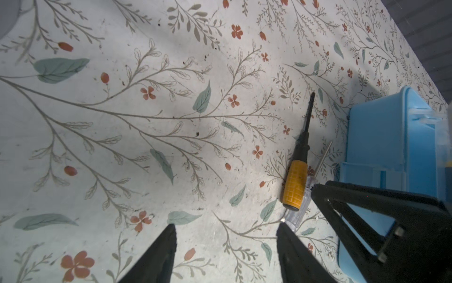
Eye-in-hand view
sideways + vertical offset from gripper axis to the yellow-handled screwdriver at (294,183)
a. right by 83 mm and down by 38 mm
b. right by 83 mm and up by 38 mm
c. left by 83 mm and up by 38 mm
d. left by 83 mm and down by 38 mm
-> a
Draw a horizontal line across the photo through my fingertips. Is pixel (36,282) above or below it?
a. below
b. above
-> a
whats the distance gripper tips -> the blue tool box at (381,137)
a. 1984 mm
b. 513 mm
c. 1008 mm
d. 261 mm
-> d
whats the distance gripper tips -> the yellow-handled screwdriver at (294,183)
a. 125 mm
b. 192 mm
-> a
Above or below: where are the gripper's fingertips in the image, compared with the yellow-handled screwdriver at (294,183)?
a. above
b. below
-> b
